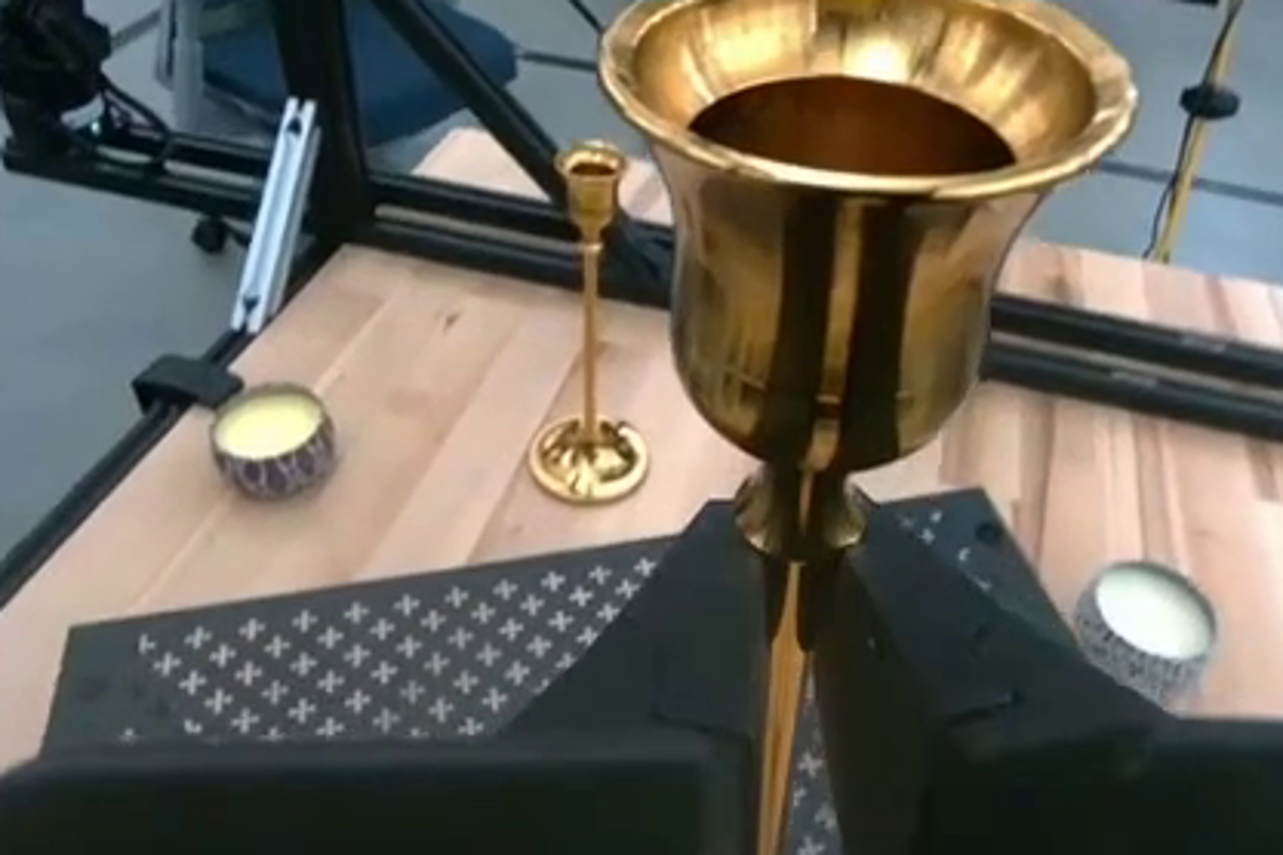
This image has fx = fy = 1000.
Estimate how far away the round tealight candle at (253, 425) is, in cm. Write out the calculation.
True span ≈ 5.6 cm
Opposite edges: (216, 425), (321, 425)
Apparent span = 321 - 216 = 105 px
Depth = focal length · true span / apparent span = 1000 · 5.6 / 105 = 53.3 cm
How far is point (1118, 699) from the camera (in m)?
0.062
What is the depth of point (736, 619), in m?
0.072
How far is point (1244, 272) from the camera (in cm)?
229.6
